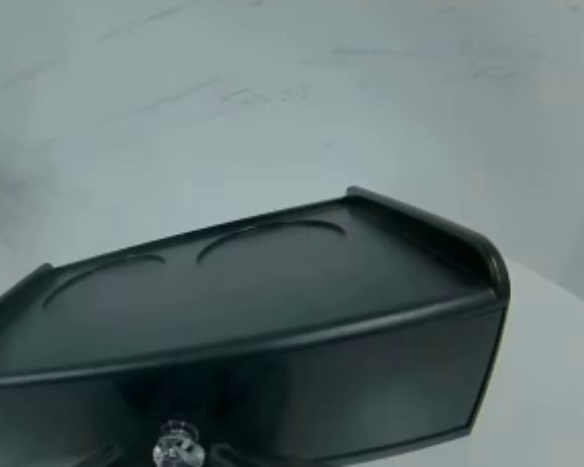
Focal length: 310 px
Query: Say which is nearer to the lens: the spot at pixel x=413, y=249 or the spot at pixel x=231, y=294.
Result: spot at pixel x=231, y=294
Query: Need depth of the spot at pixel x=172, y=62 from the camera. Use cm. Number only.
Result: 33.7
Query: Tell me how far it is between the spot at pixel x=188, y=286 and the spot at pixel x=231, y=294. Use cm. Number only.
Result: 2.2
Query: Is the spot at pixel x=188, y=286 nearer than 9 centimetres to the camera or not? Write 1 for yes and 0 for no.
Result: 0
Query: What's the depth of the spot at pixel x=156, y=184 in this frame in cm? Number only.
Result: 36.3
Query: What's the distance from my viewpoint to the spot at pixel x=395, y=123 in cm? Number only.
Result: 42.4
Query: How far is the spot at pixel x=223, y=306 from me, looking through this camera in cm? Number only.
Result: 11.6
